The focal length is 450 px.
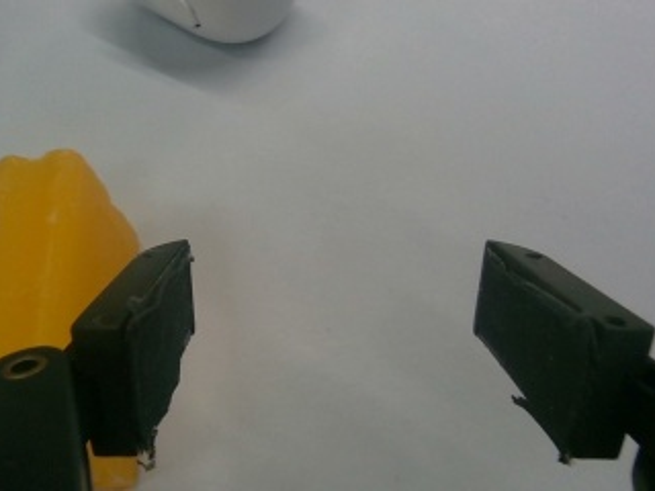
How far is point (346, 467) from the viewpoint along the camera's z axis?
0.538 feet

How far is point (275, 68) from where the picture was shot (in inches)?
10.33

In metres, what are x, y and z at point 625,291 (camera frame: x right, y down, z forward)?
(0.127, 0.020, 0.197)

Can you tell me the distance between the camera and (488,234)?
210 millimetres

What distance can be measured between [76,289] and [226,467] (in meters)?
0.086

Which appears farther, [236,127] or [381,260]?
[236,127]

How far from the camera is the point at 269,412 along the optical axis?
173mm

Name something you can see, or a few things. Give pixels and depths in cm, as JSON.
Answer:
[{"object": "yellow bar", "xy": [37, 287], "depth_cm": 12.3}]

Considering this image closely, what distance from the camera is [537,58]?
0.873 ft

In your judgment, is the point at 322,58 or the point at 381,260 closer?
the point at 381,260

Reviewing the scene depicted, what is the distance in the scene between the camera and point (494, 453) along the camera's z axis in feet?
0.550

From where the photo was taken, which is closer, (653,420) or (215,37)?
(653,420)

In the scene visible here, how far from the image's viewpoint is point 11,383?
0.195ft

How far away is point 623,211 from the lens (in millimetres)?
216

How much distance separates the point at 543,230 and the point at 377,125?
0.319 ft

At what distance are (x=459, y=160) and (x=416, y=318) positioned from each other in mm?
89

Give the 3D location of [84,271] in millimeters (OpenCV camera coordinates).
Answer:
(-78, 8, 138)

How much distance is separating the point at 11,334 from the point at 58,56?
226 millimetres
